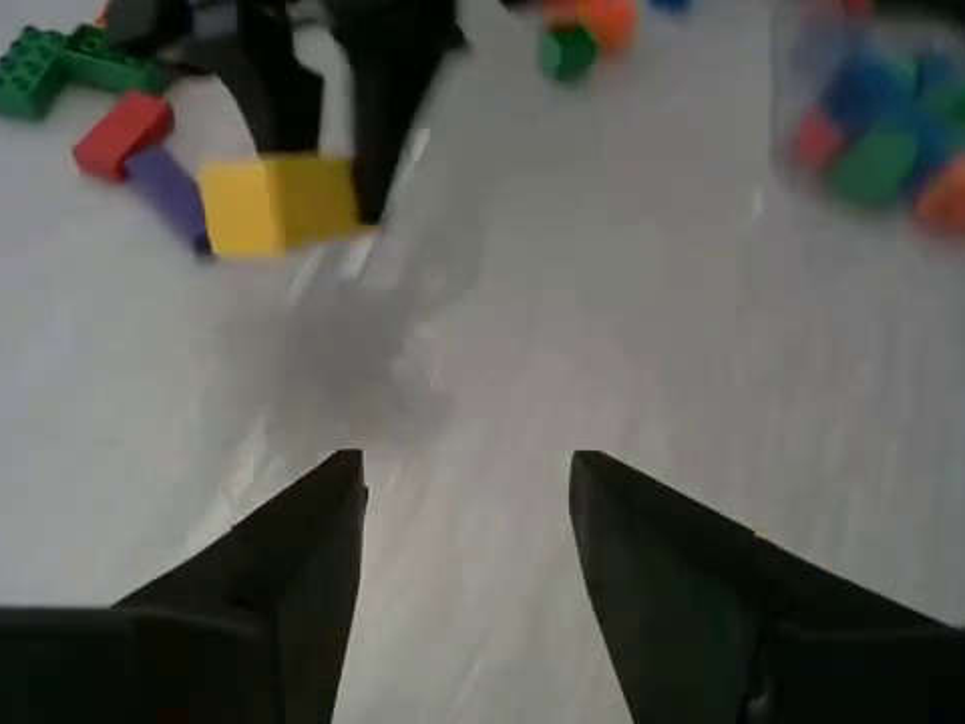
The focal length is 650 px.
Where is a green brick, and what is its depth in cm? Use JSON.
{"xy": [23, 87], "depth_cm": 38.6}
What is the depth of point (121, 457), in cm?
29.7
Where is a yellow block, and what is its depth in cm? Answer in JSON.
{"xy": [276, 198], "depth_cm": 19.9}
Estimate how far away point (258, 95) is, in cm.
24.2
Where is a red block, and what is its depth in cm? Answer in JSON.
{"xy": [137, 123], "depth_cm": 38.5}
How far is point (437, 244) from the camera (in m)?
0.369
